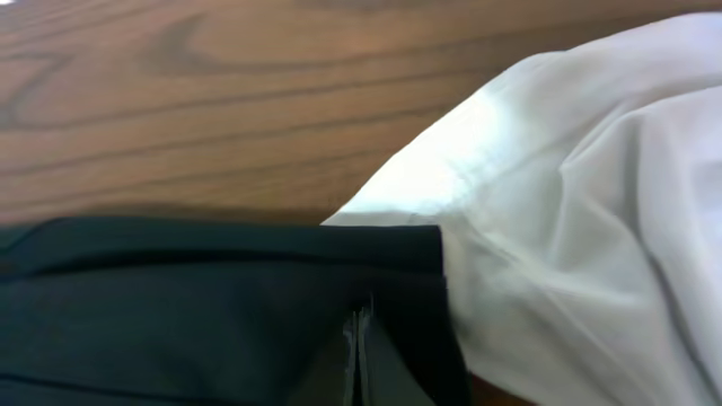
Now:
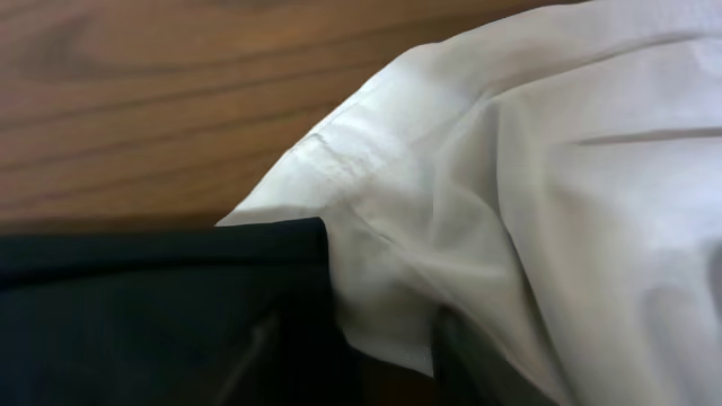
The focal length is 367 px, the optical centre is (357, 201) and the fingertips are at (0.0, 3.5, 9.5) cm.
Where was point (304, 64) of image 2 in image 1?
[411, 68]
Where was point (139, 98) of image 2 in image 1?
[244, 94]
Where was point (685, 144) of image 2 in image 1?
out of view
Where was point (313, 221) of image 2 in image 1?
[433, 229]
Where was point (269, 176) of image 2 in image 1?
[375, 178]
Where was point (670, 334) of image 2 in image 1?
out of view
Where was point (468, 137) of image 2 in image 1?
[603, 149]
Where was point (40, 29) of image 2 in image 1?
[158, 28]
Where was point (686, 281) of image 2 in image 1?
out of view
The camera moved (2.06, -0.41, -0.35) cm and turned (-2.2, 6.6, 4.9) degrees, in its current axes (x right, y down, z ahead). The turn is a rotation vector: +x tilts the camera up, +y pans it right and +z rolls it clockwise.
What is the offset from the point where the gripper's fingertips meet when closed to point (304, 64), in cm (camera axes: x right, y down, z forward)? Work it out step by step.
Same point in image 1: (411, 68)
Lens distortion: small
Corrected for the turn = (411, 68) rotated by (2.2, -6.6, -4.9) degrees = (357, 51)
Disparity in x = 357 - 304 = 53 px
Pixels from centre = 357 - 357 = 0 px
Depth = (focal length × move right - pixels from centre × move ahead) / disparity = (367 × 2.06 - 0 × (-0.35)) / 53 = (756.02 - 0) / 53 = 756.02 / 53 = 14.3 cm
Right of the camera = (x - centre x) × depth / focal length = (304 - 357) × 14.3 / 367 = -2.1 cm
Down from the camera = (y - centre y) × depth / focal length = (64 - 201) × 14.3 / 367 = -5.3 cm
From the fingertips = (right, down, depth) - fingertips = (-2.1, -5.3, 14.3) - (0.0, 3.5, 9.5) = (-2.1, -8.8, 4.8) cm
Is that point where the fingertips would close? no
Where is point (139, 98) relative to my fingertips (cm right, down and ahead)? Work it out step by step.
Same point in image 1: (244, 94)
Lens distortion: small
Corrected for the turn = (244, 94) rotated by (2.2, -6.6, -4.9) degrees = (184, 86)
Disparity in x = 184 - 139 = 45 px
Pixels from centre = 184 - 357 = -173 px
Depth = (focal length × move right - pixels from centre × move ahead) / disparity = (367 × 2.06 - (-173) × (-0.35)) / 45 = (756.02 - 60.55) / 45 = 695.47 / 45 = 15.5 cm
Right of the camera = (x - centre x) × depth / focal length = (139 - 357) × 15.5 / 367 = -9.2 cm
Down from the camera = (y - centre y) × depth / focal length = (98 - 201) × 15.5 / 367 = -4.4 cm
From the fingertips = (right, down, depth) - fingertips = (-9.2, -4.4, 15.5) - (0.0, 3.5, 9.5) = (-9.2, -7.9, 6.0) cm
Is that point where the fingertips would close? no
